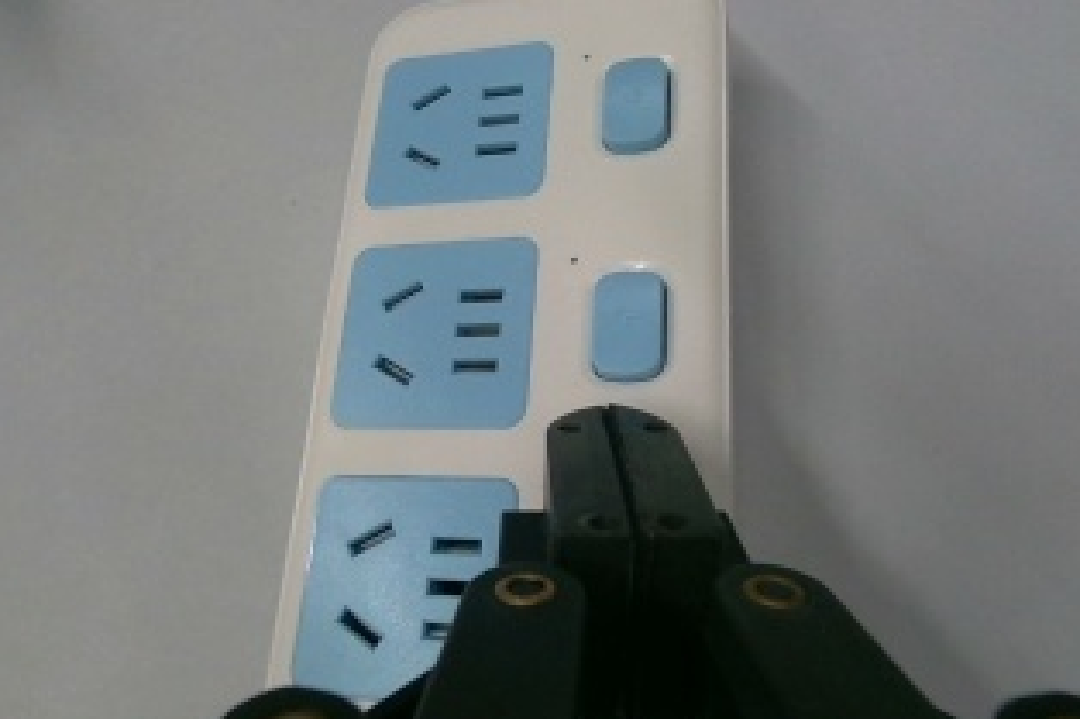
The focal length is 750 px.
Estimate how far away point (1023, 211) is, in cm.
13.9
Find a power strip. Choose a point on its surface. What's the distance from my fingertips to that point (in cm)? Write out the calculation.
Where the fingertips would meet: pixel (587, 456), depth ≈ 11.2 cm
Power strip: pixel (527, 297), depth ≈ 12.4 cm
Forward = object depth - fingertip depth = 12.4 - 11.2 = 1.2 cm
Right of the fingertips ≈ -0.9 cm
Down from the fingertips ≈ -2.6 cm
Distance = sqrt(forward^2 + right^2 + down^2) = sqrt(1.2^2 + (-0.9)^2 + (-2.6)^2) = 3.0 cm
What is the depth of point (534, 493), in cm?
11.1
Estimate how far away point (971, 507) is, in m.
0.126
